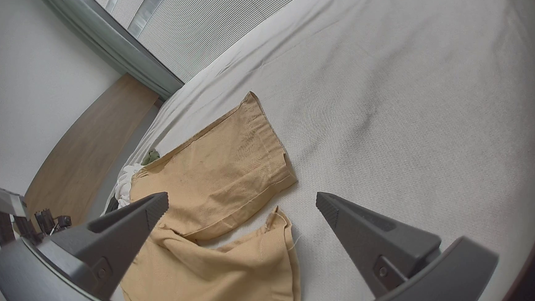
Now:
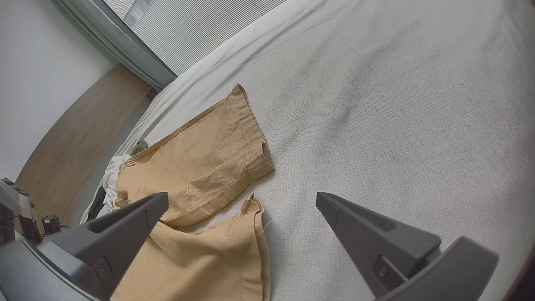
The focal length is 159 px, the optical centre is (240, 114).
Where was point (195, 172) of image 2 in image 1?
[212, 183]
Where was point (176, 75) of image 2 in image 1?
[183, 82]
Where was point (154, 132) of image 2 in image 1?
[165, 141]
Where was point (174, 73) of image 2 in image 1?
[181, 80]
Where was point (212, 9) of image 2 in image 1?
[215, 15]
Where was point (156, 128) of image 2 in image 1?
[166, 137]
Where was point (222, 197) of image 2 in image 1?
[245, 210]
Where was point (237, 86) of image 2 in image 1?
[250, 94]
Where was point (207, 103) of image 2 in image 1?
[218, 111]
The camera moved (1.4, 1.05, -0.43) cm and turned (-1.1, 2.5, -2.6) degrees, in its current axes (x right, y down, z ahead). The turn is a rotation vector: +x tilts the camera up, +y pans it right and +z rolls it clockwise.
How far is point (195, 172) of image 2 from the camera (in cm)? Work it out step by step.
In image 1: (212, 183)
Lens distortion: small
Without the rotation = (212, 183) rotated by (1.1, -2.5, 2.6) degrees = (202, 179)
Disparity in x = 202 − 195 = 7 px, too small to triangulate
Depth ≈ 24.0 cm
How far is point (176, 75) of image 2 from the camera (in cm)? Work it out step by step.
In image 1: (183, 82)
Lens distortion: small
Without the rotation = (183, 82) rotated by (1.1, -2.5, 2.6) degrees = (176, 75)
Disparity in x = 176 − 176 = 0 px, too small to triangulate
Depth ≈ 138.6 cm
